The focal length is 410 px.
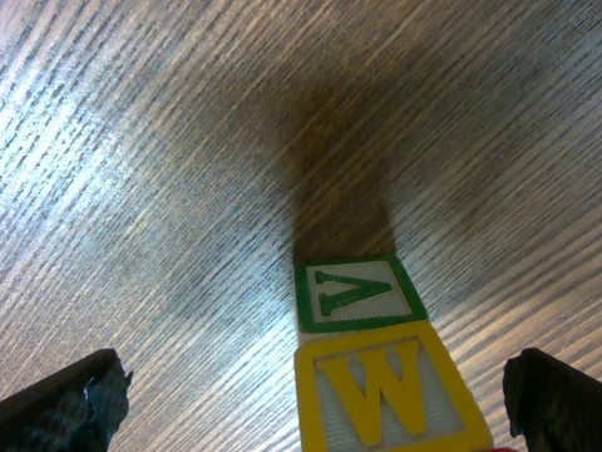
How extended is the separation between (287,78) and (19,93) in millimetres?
58

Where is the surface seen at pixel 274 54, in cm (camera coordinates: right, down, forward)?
(-0.6, -3.7, 8.9)

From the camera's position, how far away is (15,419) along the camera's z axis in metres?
0.065

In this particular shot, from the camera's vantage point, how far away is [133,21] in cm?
8.5

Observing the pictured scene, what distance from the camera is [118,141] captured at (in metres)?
0.096

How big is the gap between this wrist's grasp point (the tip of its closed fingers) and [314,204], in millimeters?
41

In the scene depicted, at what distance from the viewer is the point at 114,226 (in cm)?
10.6

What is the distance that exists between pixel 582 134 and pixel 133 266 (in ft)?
0.406

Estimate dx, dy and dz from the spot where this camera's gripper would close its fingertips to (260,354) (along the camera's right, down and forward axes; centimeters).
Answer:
(-1.7, 0.7, 3.4)

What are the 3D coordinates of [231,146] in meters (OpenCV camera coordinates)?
(-0.017, -0.019, 0.098)

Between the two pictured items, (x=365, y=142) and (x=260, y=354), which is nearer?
(x=365, y=142)

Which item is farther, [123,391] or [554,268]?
[554,268]

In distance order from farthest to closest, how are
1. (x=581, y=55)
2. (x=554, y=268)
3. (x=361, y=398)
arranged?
(x=554, y=268) > (x=581, y=55) > (x=361, y=398)

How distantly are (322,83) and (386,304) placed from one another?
0.053 m

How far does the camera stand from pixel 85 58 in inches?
3.46

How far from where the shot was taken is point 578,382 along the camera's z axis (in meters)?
0.071

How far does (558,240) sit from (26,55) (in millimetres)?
142

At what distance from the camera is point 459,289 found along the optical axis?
0.122m

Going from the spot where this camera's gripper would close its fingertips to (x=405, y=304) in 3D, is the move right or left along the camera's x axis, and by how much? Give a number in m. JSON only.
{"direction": "right", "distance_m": 0.021}

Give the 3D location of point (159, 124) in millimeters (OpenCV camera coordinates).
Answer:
(-32, -23, 95)

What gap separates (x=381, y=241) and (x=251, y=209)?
37 mm

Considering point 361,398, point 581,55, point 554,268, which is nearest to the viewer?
point 361,398

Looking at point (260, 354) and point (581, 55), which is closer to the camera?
point (581, 55)

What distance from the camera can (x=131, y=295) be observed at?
0.381 feet

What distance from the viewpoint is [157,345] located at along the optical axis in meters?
0.125

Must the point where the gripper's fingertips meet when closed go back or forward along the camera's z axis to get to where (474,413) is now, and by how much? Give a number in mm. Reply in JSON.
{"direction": "back", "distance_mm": 27}

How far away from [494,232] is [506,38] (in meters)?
0.051
